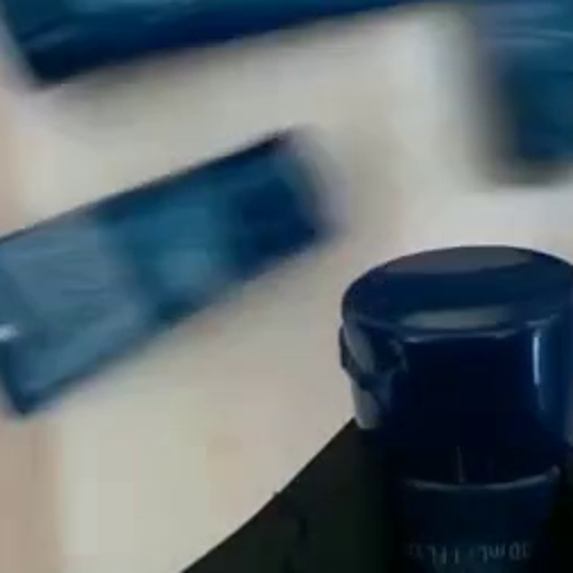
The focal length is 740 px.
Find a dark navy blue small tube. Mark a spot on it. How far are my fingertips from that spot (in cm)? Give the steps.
Where the fingertips would meet: at (459, 439), depth ≈ 10.9 cm
Dark navy blue small tube: at (66, 291), depth ≈ 17.6 cm
Forward = object depth − fingertip depth = 17.6 − 10.9 = 6.7 cm
Right of the fingertips ≈ -8.8 cm
Down from the fingertips ≈ -2.4 cm
Distance = √(forward² + right² + down²) = √(6.7² + (-8.8)² + (-2.4)²) = 11.3 cm
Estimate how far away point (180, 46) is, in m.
0.17
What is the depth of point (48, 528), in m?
0.20
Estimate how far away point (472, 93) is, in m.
0.19
